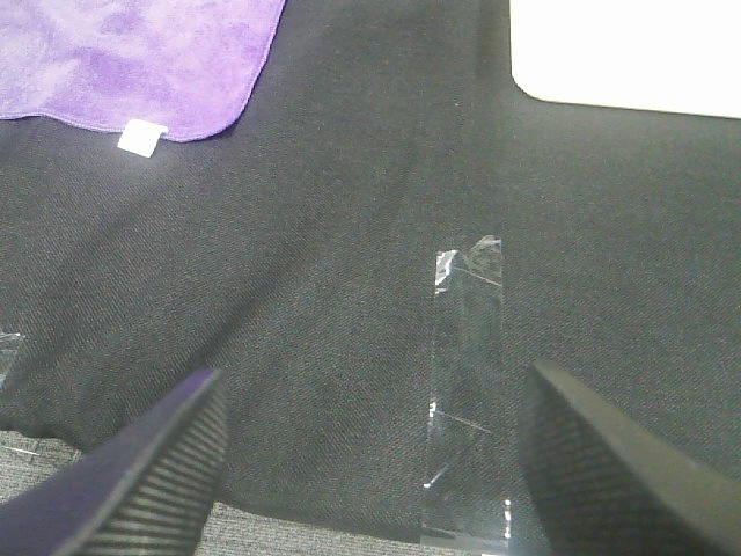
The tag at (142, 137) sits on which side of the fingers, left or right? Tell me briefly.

To reach the tag at (142, 137), the hand has to go left.

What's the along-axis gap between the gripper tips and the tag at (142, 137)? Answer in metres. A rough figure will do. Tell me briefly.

The approach-axis offset between the TCP and the tag at (142, 137) is 0.36 m.

